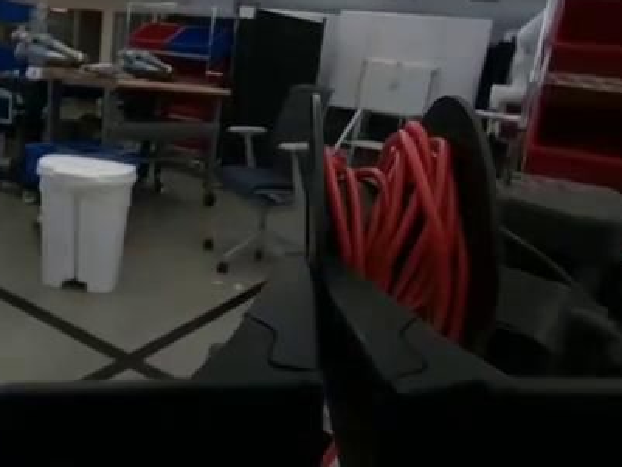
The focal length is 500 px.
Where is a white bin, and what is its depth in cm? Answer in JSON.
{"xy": [84, 185], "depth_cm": 228.2}
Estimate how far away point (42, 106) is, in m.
3.50
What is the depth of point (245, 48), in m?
4.64
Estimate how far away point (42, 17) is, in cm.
520.2
